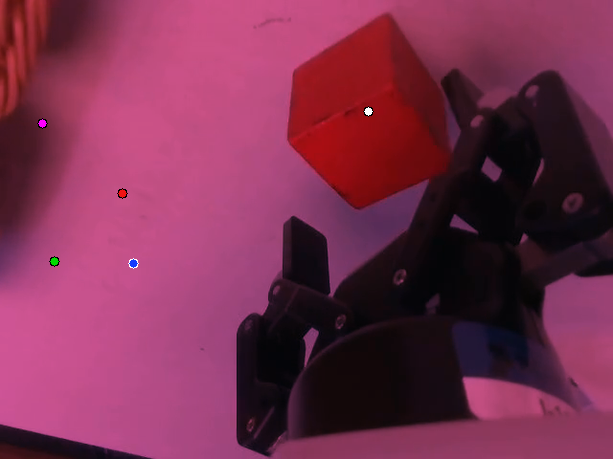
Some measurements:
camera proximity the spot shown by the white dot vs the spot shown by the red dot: spot shown by the white dot
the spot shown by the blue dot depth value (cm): 37
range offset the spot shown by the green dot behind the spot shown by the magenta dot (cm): 9
